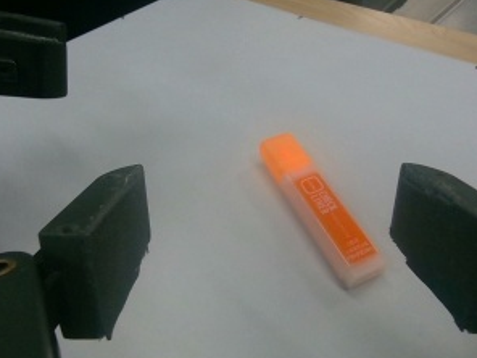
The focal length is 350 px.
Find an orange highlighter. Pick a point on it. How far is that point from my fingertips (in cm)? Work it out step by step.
Where the fingertips would meet: pixel (273, 209), depth ~ 11.2 cm
Orange highlighter: pixel (350, 250), depth ~ 18.7 cm
Forward = object depth - fingertip depth = 18.7 - 11.2 = 7.5 cm
Right of the fingertips ~ 4.7 cm
Down from the fingertips ~ 2.7 cm
Total distance = sqrt(forward**2 + right**2 + down**2) = sqrt(7.5**2 + 4.7**2 + 2.7**2) = 9.3 cm
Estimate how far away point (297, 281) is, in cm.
19.5
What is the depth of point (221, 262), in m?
0.207
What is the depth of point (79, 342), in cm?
18.3
